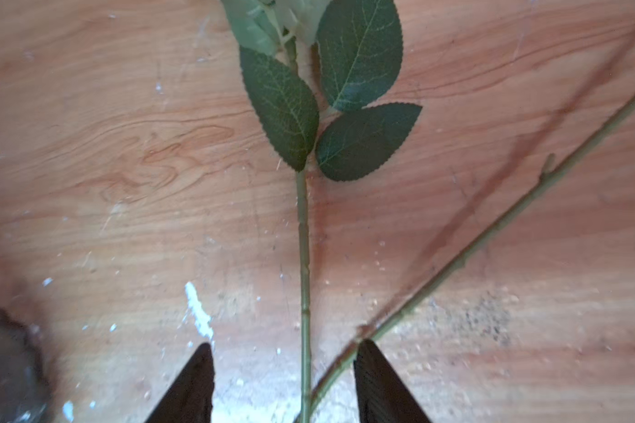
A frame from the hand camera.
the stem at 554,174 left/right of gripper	Right.
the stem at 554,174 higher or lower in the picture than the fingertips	Higher.
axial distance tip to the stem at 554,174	49 millimeters.
